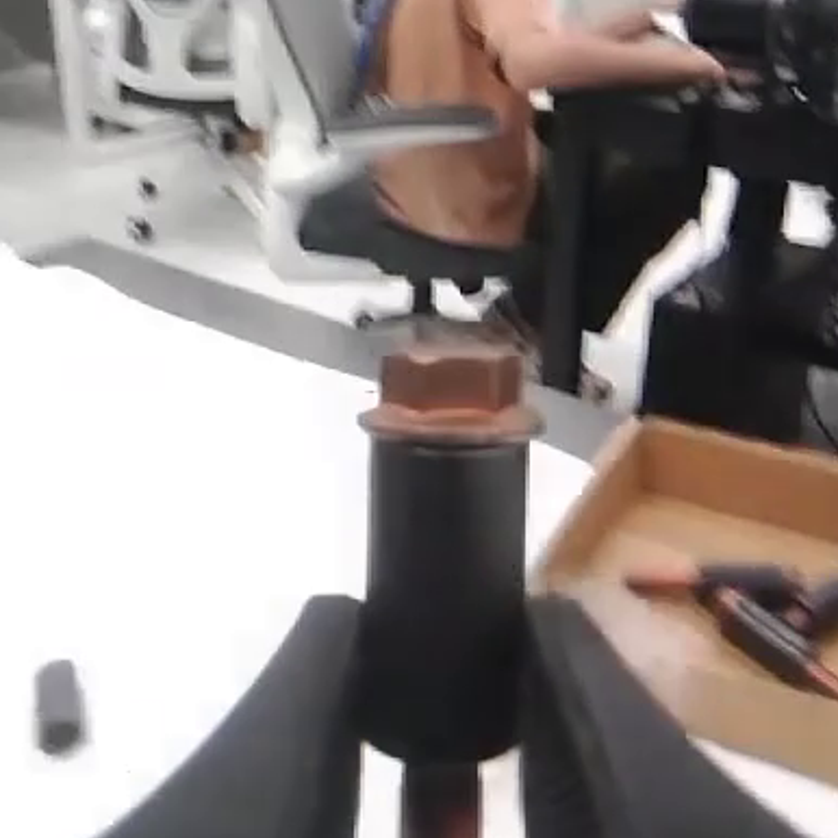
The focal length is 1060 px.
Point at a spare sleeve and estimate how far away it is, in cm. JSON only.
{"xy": [59, 704], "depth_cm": 38.4}
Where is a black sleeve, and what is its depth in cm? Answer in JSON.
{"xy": [443, 554], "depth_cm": 10.9}
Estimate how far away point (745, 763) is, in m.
0.387
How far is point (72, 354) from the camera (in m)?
0.669
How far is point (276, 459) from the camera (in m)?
0.561
